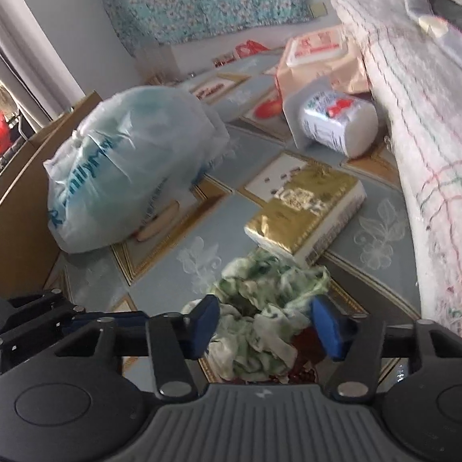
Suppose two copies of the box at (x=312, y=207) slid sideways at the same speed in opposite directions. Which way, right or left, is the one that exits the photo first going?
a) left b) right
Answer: b)
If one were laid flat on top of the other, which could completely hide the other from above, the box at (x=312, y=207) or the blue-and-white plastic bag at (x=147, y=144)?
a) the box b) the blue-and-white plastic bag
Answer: b)
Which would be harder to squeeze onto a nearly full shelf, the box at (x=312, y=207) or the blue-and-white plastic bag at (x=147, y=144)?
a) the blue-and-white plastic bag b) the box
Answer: a)
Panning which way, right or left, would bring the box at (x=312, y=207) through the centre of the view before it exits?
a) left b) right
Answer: b)
